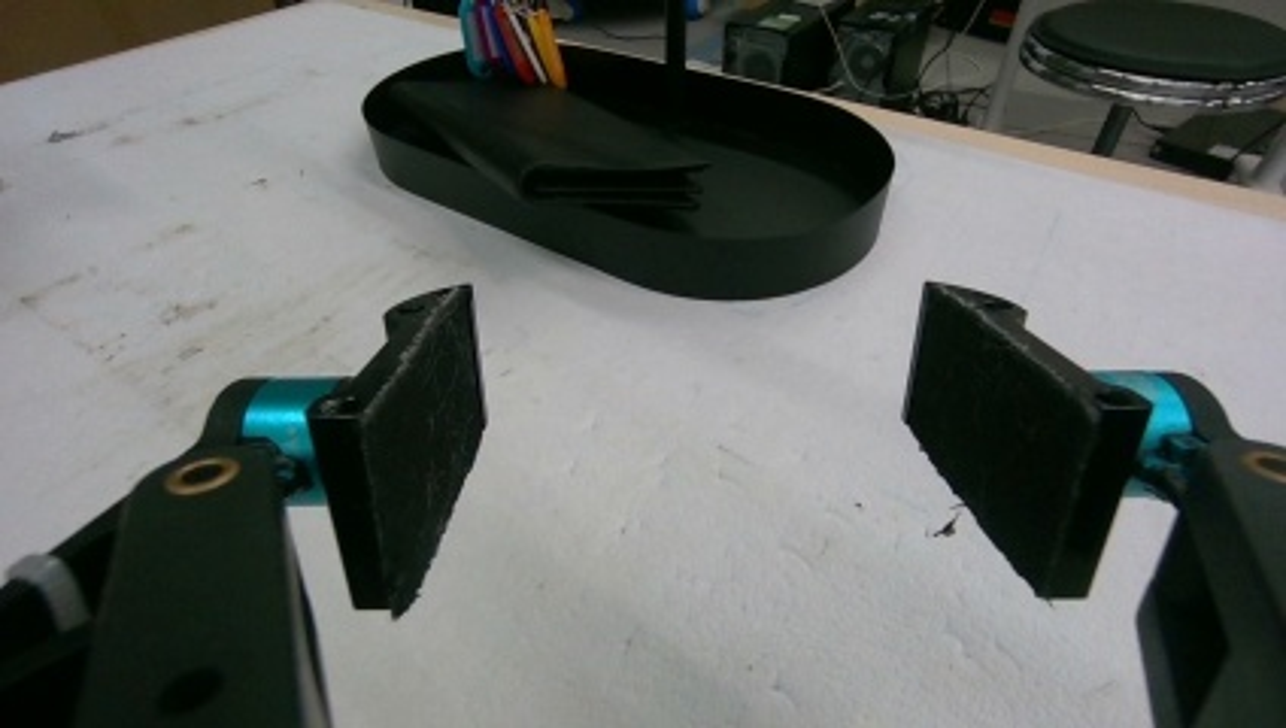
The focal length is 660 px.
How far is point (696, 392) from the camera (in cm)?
23.2
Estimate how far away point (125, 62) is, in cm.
51.8
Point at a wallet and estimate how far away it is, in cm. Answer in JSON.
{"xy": [568, 153], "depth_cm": 27.5}
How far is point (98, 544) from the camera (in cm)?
6.7
